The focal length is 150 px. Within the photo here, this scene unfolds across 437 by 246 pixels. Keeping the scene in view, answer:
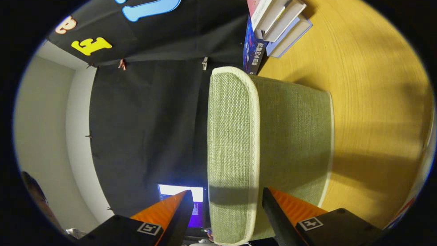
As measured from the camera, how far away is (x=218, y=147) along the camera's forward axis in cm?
14.2

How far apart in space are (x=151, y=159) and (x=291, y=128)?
1164 millimetres

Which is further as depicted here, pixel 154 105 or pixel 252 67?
pixel 154 105

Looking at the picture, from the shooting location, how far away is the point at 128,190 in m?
1.079

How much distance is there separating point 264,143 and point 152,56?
4.059ft

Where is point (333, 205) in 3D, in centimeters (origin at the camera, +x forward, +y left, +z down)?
(13.6, -17.5, 14.3)

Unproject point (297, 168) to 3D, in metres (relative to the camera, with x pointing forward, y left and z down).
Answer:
(0.155, -0.099, 0.064)

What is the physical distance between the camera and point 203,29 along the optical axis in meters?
0.765

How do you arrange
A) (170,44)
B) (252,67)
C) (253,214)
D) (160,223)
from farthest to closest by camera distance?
(170,44), (252,67), (253,214), (160,223)

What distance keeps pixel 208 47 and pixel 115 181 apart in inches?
63.52

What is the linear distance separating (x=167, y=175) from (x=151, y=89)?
798 mm

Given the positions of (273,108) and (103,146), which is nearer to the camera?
(273,108)

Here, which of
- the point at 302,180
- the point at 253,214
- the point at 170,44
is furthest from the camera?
the point at 170,44

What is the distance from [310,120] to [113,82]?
1.508 meters

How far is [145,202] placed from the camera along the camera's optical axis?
1.076 meters

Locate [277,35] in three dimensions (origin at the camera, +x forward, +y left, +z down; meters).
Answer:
(0.256, -0.128, -0.233)

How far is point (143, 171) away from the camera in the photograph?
3.530ft

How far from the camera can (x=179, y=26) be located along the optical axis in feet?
2.314

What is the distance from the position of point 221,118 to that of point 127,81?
1.300m

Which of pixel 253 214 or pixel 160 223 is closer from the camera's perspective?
pixel 160 223

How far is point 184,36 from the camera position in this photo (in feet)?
2.706

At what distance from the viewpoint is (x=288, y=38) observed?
0.247 m

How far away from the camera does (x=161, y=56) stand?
3.313 ft
